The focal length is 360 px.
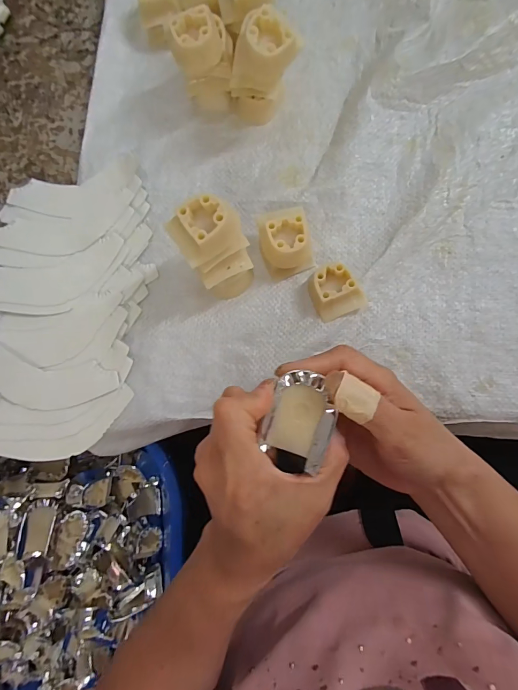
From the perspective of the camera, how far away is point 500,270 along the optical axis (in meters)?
0.297

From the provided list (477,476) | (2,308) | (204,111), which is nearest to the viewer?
(477,476)

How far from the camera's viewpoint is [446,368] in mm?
286

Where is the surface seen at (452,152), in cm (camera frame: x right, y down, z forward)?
(16.4, -16.2, 30.6)

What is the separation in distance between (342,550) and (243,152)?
370 mm

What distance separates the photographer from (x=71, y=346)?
0.965 ft

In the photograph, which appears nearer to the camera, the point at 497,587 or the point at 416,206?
the point at 497,587

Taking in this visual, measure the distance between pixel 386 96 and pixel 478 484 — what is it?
1.018 feet

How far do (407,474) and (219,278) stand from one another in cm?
18.0

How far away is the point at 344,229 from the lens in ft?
1.004

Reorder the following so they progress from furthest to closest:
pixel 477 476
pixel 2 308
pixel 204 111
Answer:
pixel 204 111
pixel 2 308
pixel 477 476

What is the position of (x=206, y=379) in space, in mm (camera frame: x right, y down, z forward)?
(-43, 28, 294)

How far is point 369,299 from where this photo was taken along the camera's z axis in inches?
11.67

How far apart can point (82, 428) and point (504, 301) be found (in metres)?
0.354

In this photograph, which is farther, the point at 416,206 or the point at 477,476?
the point at 416,206

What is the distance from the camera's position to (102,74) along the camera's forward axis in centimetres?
32.9

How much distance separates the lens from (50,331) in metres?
0.294

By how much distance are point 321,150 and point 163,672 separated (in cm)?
40.0

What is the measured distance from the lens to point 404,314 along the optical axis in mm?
295

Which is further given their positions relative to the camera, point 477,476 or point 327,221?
point 327,221

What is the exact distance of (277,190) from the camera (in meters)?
0.311

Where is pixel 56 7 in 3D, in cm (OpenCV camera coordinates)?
(-19.6, -32.8, 35.2)

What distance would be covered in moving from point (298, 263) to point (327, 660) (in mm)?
267
